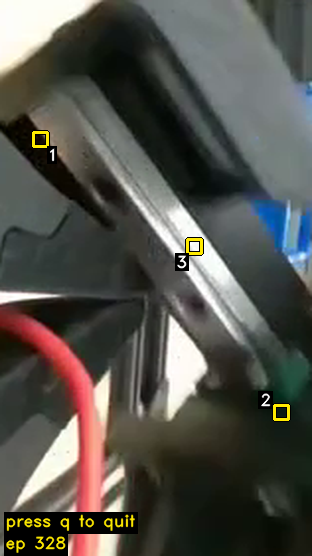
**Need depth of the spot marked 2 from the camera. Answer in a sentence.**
The camera is 90 millimeters from the spot marked 2.

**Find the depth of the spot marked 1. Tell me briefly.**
90 millimeters.

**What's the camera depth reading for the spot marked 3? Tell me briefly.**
92 millimeters.

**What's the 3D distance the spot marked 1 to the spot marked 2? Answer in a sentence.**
That's roughly 51 millimeters.

